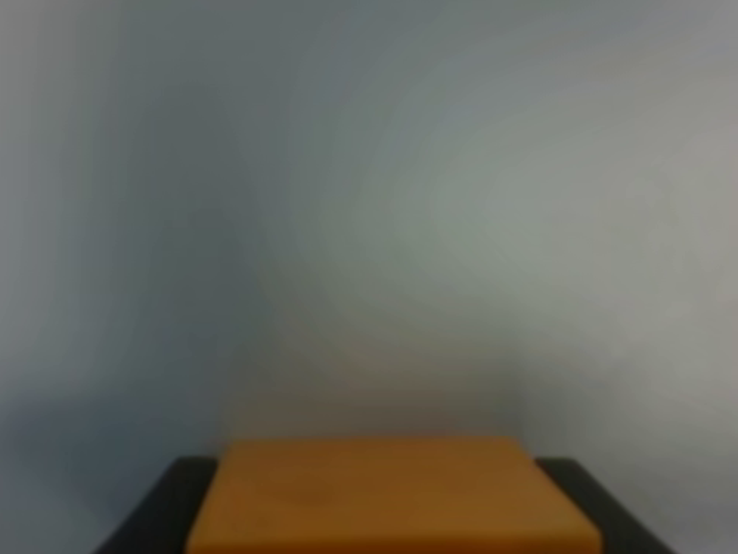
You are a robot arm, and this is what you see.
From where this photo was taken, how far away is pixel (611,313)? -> Around 0.13 m.
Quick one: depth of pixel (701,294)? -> Around 0.13 m.
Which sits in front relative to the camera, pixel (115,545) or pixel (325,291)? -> Pixel (115,545).
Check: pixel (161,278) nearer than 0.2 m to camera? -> Yes.
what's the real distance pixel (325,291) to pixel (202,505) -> Around 0.03 m.
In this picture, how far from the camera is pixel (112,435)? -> Around 0.12 m.
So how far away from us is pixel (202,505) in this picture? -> Around 0.10 m.
